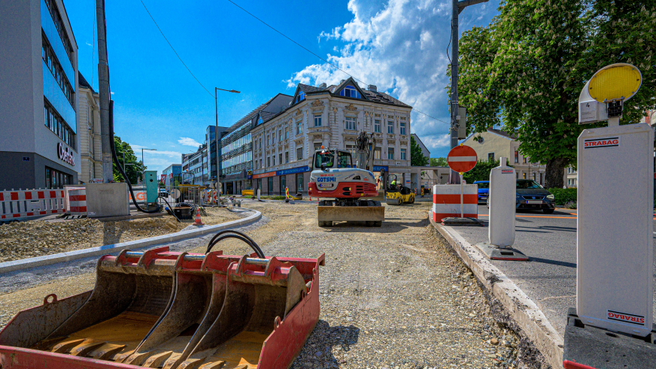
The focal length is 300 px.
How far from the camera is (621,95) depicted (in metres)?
1.82

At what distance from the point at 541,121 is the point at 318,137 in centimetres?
2402

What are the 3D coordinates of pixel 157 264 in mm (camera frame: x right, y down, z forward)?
(-1454, 687, 2487)

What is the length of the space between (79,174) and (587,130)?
119 feet

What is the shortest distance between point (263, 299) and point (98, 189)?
8170 millimetres

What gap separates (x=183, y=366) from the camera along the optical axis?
183cm

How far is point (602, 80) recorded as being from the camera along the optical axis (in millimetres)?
1910

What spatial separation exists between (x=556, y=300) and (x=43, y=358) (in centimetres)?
389

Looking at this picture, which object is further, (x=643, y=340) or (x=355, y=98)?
(x=355, y=98)

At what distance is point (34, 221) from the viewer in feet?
23.5

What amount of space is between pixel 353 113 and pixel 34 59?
29.5 m

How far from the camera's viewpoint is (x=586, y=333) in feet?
5.85

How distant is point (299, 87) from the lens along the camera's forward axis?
40.8m

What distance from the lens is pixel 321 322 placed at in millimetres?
2877

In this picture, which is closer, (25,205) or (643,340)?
(643,340)

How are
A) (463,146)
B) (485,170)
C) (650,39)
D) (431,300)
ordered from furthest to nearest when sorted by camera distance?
(485,170), (650,39), (463,146), (431,300)

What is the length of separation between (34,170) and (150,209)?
5913mm

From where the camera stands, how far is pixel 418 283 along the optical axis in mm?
4079

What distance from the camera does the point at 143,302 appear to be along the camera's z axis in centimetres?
278

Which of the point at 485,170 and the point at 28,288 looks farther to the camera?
the point at 485,170

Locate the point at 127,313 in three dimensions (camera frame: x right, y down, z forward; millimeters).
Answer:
(-1864, 1203, 2683)

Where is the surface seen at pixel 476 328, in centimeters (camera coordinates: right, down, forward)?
(137, 133, 277)

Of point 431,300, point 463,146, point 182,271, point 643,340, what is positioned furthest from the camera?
point 463,146
